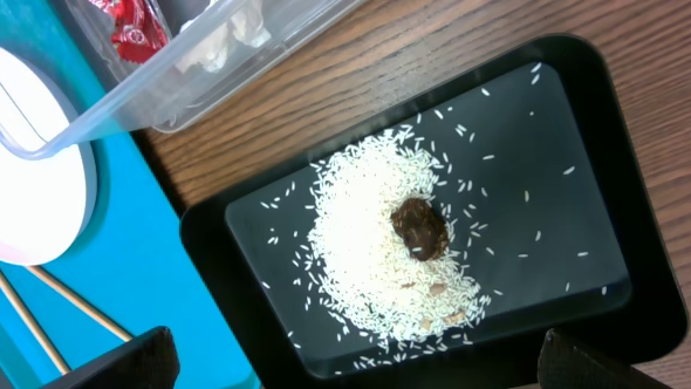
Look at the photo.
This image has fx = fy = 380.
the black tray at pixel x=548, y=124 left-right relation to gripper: Right.
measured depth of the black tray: 221 mm.
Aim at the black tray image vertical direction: Up.
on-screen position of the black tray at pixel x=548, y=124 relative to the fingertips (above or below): Above.
